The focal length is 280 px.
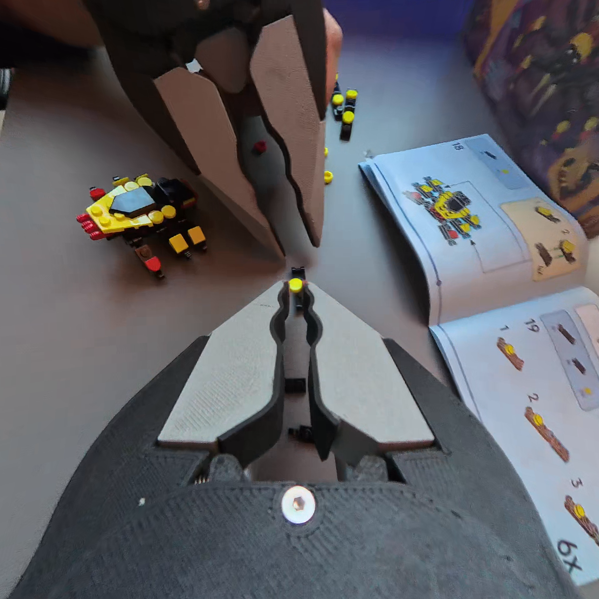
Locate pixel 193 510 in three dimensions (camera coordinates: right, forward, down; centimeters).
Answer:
(-1.8, 4.7, 3.7)

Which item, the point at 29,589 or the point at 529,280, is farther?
the point at 529,280

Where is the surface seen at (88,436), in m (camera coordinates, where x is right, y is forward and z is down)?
(-0.114, 0.148, 0.074)

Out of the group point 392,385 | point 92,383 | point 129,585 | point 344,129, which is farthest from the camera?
point 344,129

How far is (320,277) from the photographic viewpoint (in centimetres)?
18.0

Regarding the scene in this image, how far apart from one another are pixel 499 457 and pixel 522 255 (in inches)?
5.85

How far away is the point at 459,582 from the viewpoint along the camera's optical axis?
0.131 ft

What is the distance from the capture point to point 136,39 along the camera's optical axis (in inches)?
4.84

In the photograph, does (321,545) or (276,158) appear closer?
(321,545)

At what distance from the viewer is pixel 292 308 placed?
6.83 inches

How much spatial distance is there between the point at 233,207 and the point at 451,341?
144 mm

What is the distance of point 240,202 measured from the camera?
152 millimetres

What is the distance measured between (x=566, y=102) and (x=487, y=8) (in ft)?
0.365

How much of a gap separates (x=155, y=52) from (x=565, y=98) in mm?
223

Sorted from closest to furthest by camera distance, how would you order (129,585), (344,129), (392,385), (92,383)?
(129,585) → (392,385) → (92,383) → (344,129)

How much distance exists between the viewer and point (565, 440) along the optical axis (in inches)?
5.83

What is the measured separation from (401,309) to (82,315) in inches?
7.68

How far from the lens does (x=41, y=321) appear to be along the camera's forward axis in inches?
6.64

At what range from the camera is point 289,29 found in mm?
126

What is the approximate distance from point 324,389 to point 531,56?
255 mm

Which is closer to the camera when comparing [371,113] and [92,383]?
[92,383]

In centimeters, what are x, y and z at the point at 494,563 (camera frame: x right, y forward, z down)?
(3.0, 4.2, 4.1)

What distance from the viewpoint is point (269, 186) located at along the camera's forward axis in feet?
0.665
